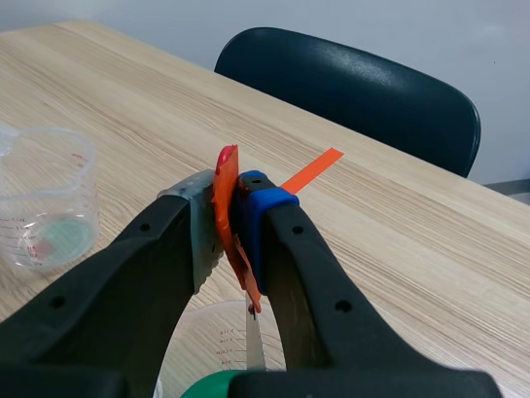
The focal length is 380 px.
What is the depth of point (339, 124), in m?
0.597
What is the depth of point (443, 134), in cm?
50.1
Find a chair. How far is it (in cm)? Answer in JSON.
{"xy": [361, 90], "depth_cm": 57.8}
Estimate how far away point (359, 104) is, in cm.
57.9
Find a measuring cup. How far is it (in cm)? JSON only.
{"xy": [34, 199], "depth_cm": 25.8}
